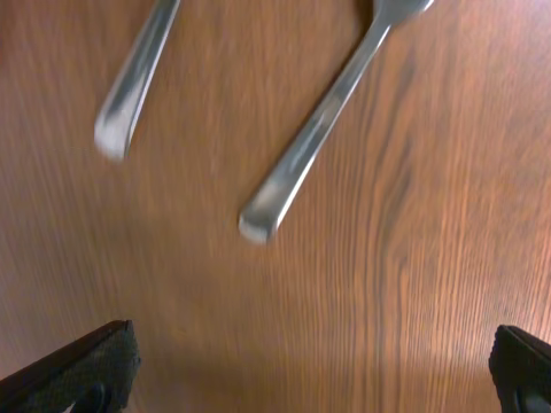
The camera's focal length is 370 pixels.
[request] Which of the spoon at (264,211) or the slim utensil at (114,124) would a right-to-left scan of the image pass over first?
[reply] the spoon
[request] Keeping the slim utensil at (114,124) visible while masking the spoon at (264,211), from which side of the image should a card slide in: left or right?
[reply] right
